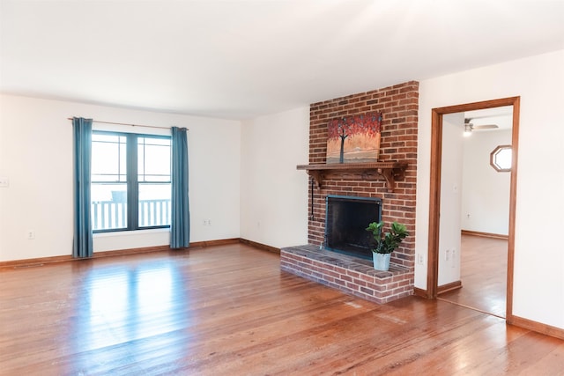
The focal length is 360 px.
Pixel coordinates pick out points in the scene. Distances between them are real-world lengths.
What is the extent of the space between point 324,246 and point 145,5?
379 centimetres

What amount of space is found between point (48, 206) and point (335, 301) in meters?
4.37

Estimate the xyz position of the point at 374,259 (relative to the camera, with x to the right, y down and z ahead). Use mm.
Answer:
(1028, 789, 4031)

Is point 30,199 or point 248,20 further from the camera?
point 30,199

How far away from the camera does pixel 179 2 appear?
2230 mm

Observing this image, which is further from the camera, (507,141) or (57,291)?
(507,141)

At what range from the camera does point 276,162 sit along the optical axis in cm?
630

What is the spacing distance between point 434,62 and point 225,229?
16.1ft

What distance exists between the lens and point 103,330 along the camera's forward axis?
3008 millimetres

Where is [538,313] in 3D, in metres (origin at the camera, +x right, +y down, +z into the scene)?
(2.18, 1.07, 3.10)

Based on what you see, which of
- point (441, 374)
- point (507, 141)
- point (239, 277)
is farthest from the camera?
point (507, 141)

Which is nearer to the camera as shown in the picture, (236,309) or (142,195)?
(236,309)

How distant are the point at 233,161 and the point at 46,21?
4710 millimetres

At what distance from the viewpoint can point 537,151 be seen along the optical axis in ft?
10.2

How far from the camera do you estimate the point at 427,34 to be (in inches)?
106

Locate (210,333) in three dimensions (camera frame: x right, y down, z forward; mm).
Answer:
(-588, 1190, 2984)

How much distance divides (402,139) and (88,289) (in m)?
3.93

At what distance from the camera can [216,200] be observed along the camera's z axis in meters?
6.95

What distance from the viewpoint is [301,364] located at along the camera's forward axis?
249 centimetres

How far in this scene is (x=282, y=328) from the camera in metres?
3.10

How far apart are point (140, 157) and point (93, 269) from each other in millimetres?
2059

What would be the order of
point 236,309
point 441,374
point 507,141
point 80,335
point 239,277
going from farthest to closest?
1. point 507,141
2. point 239,277
3. point 236,309
4. point 80,335
5. point 441,374

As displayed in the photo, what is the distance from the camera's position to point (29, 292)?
156 inches
